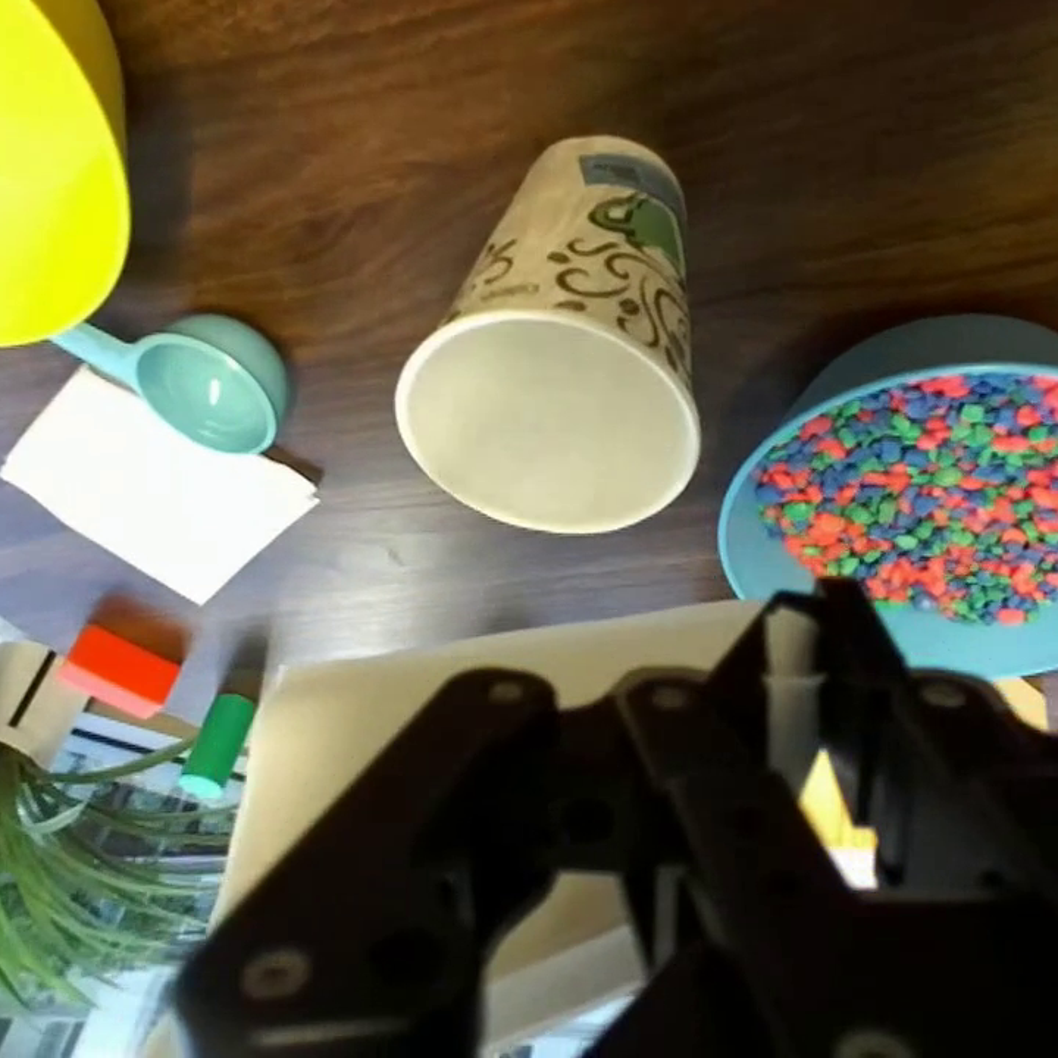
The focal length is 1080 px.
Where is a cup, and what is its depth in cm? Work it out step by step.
Location: (595, 265)
Opposite edges: (419, 346), (691, 328)
Size in pixels = sqrt((691 - 419)^2 + (346 - 328)^2) = 273 px
Physical size: about 7.9 cm
Depth = focal length * physical size / size in pixels = 1080 * 7.9 / 273 = 31.3 cm
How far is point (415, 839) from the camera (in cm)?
9.8
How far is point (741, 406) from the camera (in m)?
0.446
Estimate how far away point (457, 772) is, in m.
0.107
